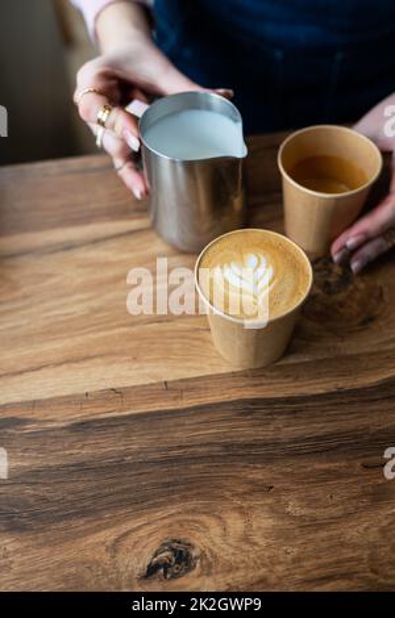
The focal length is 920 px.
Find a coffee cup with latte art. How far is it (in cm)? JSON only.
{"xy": [252, 293], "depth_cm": 62.7}
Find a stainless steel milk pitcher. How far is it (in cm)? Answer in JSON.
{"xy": [194, 180], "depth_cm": 65.4}
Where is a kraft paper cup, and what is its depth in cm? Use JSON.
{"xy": [250, 332], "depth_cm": 61.8}
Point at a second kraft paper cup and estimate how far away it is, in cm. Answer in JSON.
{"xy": [317, 205], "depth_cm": 66.9}
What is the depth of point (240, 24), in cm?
82.1
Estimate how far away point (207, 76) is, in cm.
87.3
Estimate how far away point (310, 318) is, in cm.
68.9
